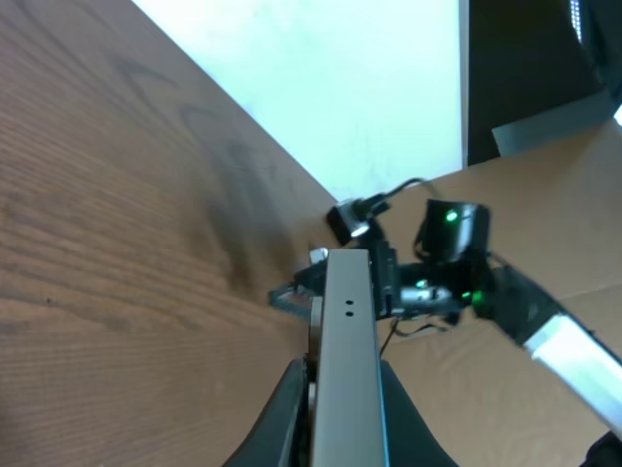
**Question:** The spot at [521, 302] is how far from the camera? [cm]
**Answer:** approx. 38.9 centimetres

**Question:** what is distance between the spot at [521, 302] and the spot at [560, 423]
[cm]
**Answer:** approx. 73.6 centimetres

**Question:** am i right that the spot at [452, 296] is further from camera than the spot at [546, 287]
**Answer:** no

**Question:** How much further from the lens than the spot at [78, 238] is the spot at [560, 423]? [cm]
**Answer:** approx. 59.9 centimetres

